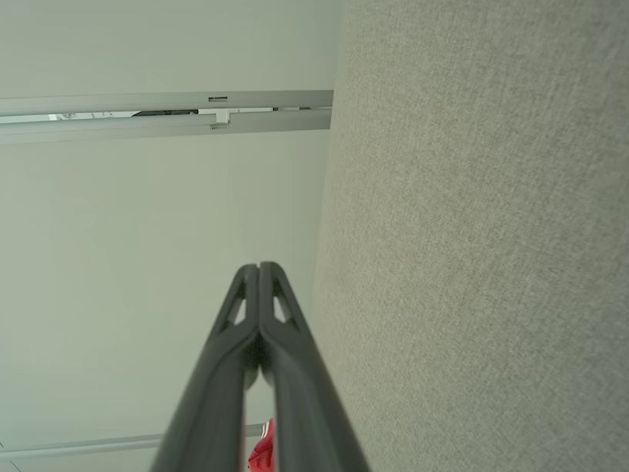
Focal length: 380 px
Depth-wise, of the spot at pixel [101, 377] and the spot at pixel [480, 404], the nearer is the spot at pixel [480, 404].
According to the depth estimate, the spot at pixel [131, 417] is 104.9 cm from the camera.
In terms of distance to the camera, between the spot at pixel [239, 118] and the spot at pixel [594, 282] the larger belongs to the spot at pixel [239, 118].
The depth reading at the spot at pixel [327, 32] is 68.3 cm.
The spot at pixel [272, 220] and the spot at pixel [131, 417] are 76.0 cm apart.
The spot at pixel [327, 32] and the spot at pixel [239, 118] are 21.1 cm apart.
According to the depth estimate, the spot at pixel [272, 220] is 83.8 cm from the camera.
